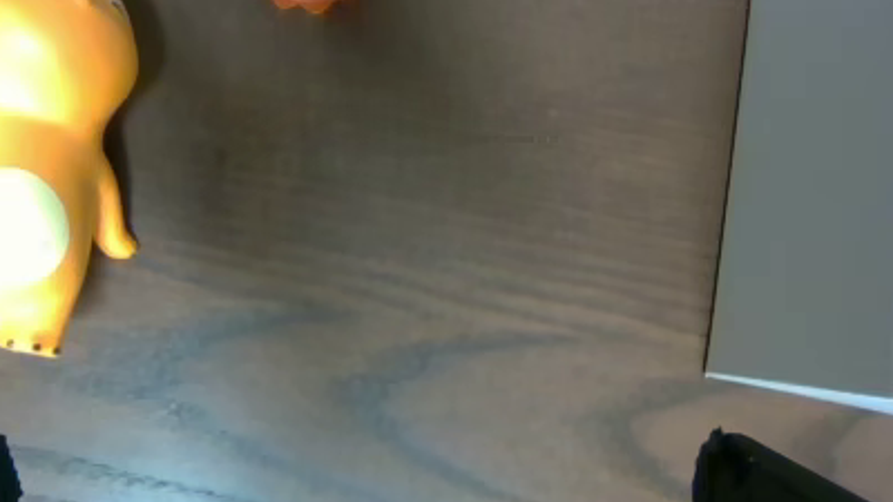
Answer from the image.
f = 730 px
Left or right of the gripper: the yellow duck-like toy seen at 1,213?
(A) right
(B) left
B
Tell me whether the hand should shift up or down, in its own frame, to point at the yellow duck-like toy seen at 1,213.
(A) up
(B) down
B
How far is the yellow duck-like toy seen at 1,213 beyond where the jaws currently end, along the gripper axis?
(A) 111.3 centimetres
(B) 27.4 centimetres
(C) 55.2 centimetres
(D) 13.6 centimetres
D
